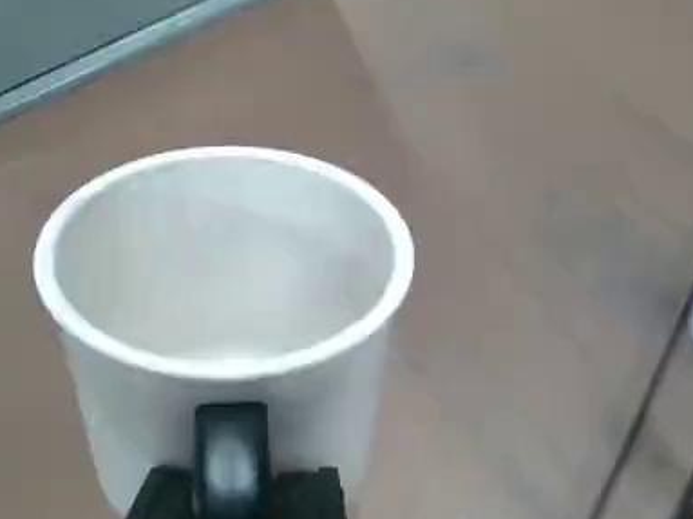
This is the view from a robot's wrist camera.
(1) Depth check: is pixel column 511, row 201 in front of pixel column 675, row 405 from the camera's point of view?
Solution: Nope
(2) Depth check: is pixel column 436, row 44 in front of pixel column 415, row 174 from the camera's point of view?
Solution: Nope
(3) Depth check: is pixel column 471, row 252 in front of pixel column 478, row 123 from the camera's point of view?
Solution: Yep
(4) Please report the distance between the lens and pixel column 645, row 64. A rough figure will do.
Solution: Roughly 0.47 m
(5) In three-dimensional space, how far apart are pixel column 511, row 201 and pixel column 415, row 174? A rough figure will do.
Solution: Roughly 0.06 m
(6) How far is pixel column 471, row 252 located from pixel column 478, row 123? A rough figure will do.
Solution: Roughly 0.11 m
